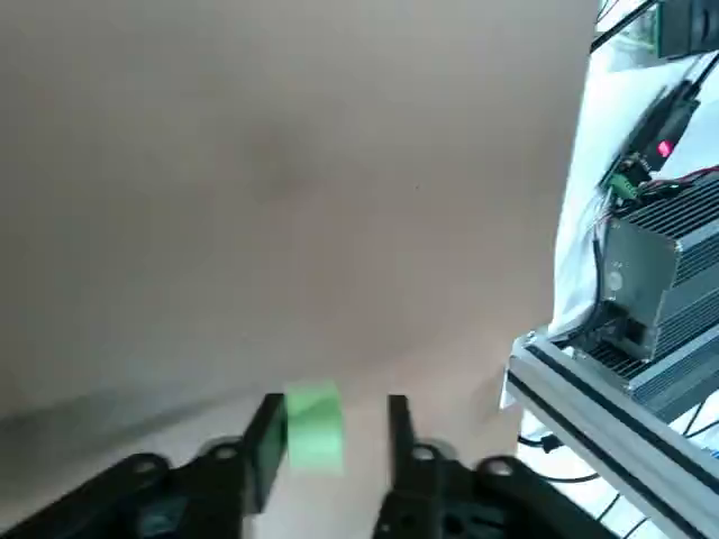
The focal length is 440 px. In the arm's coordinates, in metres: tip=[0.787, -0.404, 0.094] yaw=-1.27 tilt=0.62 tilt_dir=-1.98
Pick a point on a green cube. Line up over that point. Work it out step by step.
Green cube: at (312, 425)
Spot straight below the gripper: (332, 407)
Gap right in the image ≈ -0.008 m
Gap up in the image ≈ -0.003 m
Image right, in the arm's axes = (cos(yaw), sin(yaw)) = (cos(-1.27), sin(-1.27)) = (0.296, -0.955)
Image up, in the arm's axes = (-sin(yaw), cos(yaw)) = (0.955, 0.296)
Move = gap right × image right + gap up × image up = -0.008 × (0.296, -0.955) + (-0.003) × (0.955, 0.296) = (-0.005, 0.007) m
Goal = tip + move = (0.787, -0.404) + (-0.005, 0.007) = (0.782, -0.397) m
Length of the move = √((-0.005)² + 0.007²) = 0.009 m
Lined up to begin with (within 0.02 m)? 0.009 < 0.02, so yes
